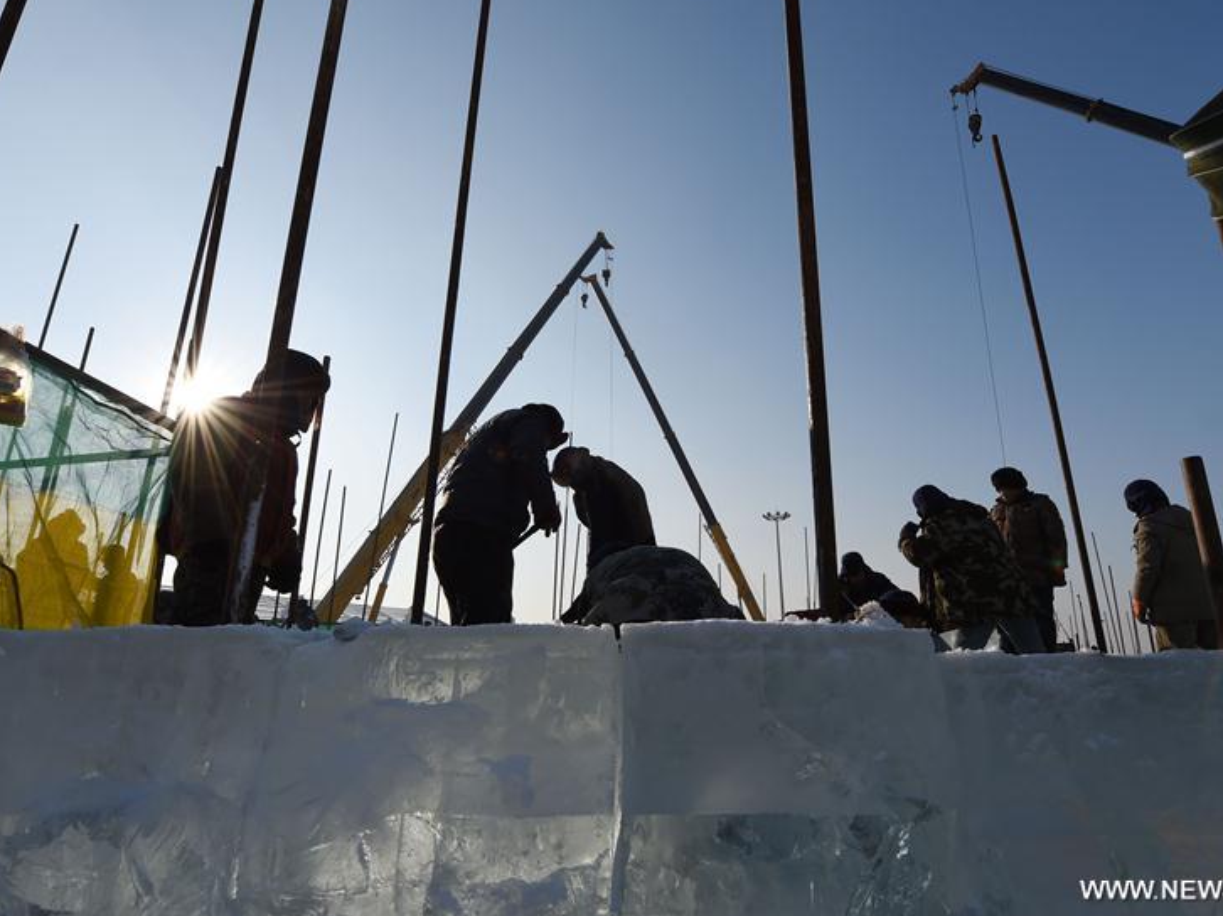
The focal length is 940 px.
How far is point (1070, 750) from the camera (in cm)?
219.1
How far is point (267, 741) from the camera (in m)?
2.20
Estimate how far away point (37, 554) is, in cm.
476.5
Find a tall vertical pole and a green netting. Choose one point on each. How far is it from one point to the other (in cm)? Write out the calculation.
Tall vertical pole: at (288, 290), depth ~ 421.0 cm
Green netting: at (58, 512), depth ~ 491.6 cm
Gap across the image ~ 176.4 cm
Depth gap = 491.6 - 421.0 = 70.6 cm
Total distance = sqrt(gap across the image**2 + depth gap**2) = sqrt(176.4**2 + 70.6**2) = 190.0 cm
